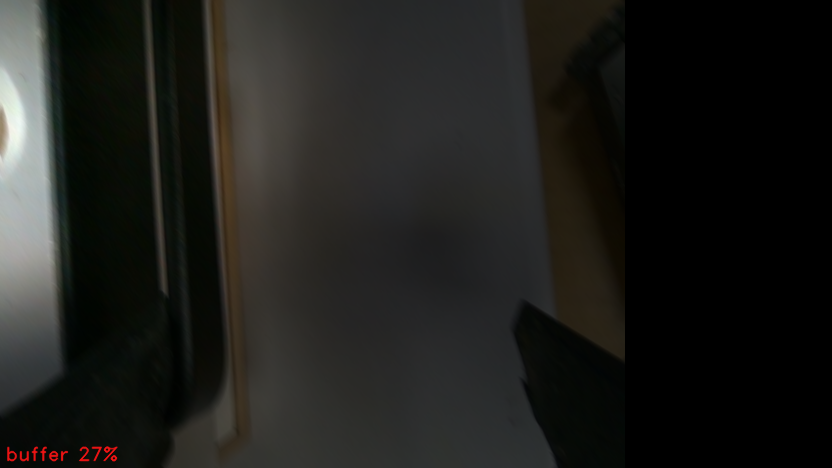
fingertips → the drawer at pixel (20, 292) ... 0.083 metres.
